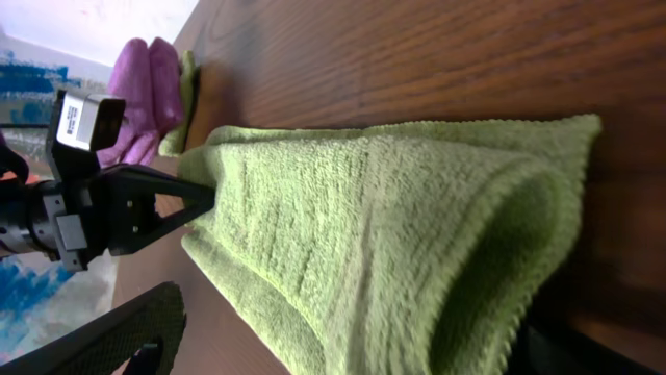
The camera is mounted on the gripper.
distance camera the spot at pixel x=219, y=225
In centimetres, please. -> Roughly 24.7 cm.
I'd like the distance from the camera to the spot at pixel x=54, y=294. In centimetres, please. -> Roughly 103.8 cm.
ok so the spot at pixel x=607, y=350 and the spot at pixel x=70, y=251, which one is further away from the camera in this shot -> The spot at pixel x=70, y=251.
